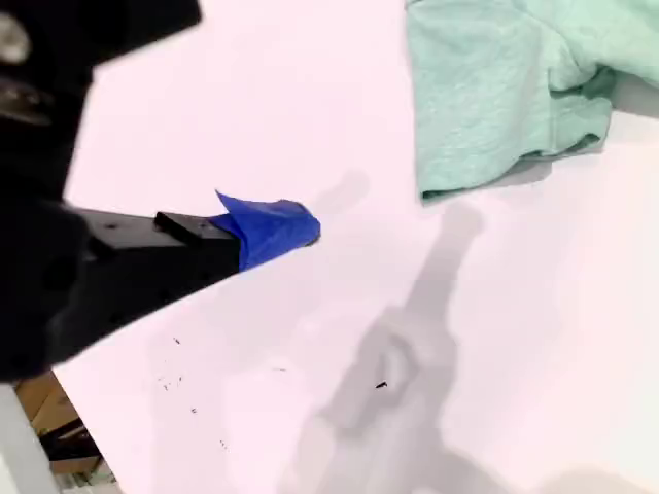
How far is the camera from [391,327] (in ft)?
0.52

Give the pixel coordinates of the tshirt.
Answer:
(494, 93)

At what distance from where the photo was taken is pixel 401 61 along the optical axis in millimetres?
181

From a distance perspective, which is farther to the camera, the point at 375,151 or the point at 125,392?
the point at 125,392

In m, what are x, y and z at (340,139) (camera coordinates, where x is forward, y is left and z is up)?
(0.192, 0.005, 0.047)

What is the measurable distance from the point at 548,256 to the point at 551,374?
0.118 ft

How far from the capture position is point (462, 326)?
0.467 ft

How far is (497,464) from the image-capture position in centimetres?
12.8

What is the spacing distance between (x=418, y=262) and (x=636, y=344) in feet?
0.22

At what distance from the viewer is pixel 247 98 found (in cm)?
24.0

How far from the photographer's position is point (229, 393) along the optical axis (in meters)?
0.20

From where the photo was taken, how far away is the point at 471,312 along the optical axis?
0.14m

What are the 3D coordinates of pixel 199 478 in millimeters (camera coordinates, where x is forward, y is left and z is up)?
(210, 71, -122)

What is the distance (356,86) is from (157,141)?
16.1cm

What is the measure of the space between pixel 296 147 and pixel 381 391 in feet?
0.41

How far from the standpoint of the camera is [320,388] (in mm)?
173

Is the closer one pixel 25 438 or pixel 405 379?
pixel 405 379

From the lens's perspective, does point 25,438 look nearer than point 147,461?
No
